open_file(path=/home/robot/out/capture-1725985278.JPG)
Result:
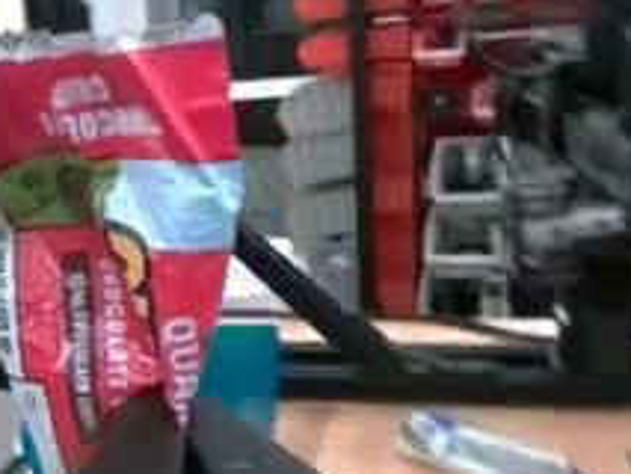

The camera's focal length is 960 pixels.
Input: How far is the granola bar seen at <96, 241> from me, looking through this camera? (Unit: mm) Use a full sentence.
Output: The image puts the granola bar seen at <96, 241> at a depth of 100 millimetres.
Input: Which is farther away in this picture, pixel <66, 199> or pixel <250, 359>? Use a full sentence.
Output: Between pixel <66, 199> and pixel <250, 359>, the more distant from the lens is pixel <250, 359>.
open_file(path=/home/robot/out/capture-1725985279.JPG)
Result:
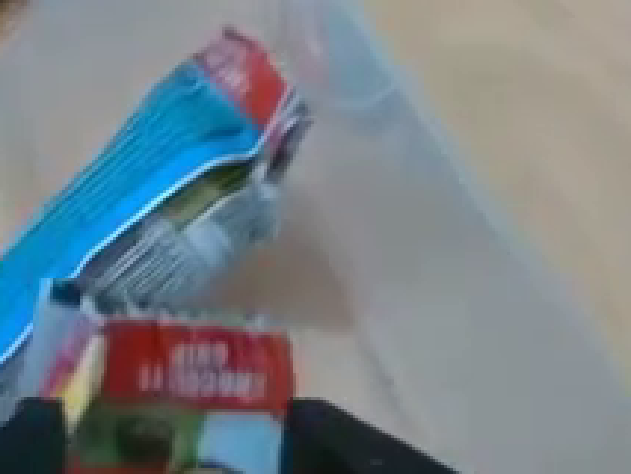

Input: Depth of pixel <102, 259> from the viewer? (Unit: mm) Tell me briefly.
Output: Pixel <102, 259> lies at roughly 156 millimetres from the camera.
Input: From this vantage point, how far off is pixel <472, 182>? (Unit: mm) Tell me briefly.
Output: The camera depth at pixel <472, 182> is 203 millimetres.
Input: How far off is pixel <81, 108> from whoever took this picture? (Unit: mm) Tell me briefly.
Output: The camera sees pixel <81, 108> at a depth of 237 millimetres.
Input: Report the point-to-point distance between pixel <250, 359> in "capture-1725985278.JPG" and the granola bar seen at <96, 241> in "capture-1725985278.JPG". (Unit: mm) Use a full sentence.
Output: A string stretched from pixel <250, 359> in "capture-1725985278.JPG" to the granola bar seen at <96, 241> in "capture-1725985278.JPG" would measure 555 millimetres.
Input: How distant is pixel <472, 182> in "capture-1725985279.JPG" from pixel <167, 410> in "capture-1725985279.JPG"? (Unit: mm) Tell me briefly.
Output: From pixel <167, 410> in "capture-1725985279.JPG" to pixel <472, 182> in "capture-1725985279.JPG" it is 107 millimetres.
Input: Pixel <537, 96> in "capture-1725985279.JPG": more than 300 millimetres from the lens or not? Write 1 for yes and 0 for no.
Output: 0
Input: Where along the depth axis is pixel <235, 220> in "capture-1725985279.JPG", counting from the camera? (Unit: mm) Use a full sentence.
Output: From where the picture was taken, pixel <235, 220> in "capture-1725985279.JPG" is about 165 millimetres away.
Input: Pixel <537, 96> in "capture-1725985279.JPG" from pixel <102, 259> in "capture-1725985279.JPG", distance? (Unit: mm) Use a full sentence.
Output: A string stretched from pixel <537, 96> in "capture-1725985279.JPG" to pixel <102, 259> in "capture-1725985279.JPG" would measure 100 millimetres.
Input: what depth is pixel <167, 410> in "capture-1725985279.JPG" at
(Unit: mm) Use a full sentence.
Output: The distance between the camera and pixel <167, 410> in "capture-1725985279.JPG" comes out to 112 millimetres.
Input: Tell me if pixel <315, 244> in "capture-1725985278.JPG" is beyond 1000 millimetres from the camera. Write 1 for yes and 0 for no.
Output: 1
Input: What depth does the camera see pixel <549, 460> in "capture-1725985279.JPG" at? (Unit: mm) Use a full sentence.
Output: The z-distance from the camera to pixel <549, 460> in "capture-1725985279.JPG" is 172 millimetres.
